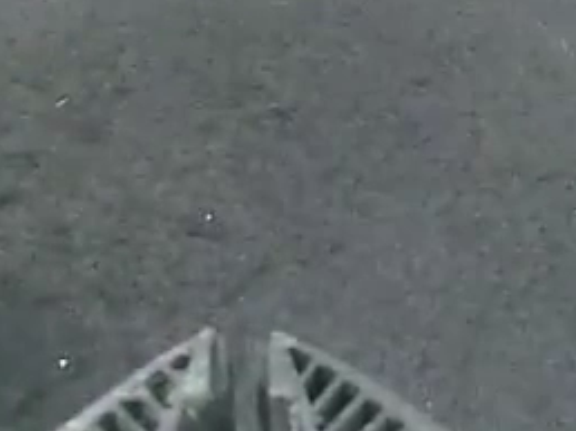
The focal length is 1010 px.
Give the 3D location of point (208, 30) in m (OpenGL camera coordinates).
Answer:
(-0.023, 0.054, -0.296)

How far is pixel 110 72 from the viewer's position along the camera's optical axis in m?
0.287

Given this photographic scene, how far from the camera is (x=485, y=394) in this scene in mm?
222

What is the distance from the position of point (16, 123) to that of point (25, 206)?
2.9cm

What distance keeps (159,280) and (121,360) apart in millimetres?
23

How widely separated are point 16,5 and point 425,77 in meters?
0.123

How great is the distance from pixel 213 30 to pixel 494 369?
0.433ft

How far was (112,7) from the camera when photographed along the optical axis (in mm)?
304

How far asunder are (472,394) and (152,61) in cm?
13.3

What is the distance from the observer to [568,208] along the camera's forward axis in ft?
0.829

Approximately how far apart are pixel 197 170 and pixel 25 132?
49 mm

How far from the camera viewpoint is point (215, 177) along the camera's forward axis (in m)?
0.262

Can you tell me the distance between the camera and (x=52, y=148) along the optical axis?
271 mm

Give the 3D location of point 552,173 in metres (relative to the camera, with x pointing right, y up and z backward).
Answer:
(0.068, 0.011, -0.260)

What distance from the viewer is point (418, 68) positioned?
28.5 centimetres

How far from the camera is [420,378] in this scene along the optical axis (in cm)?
22.5

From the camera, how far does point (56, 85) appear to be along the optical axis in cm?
28.5

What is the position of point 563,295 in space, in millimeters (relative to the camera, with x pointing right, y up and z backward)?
(65, -19, -237)
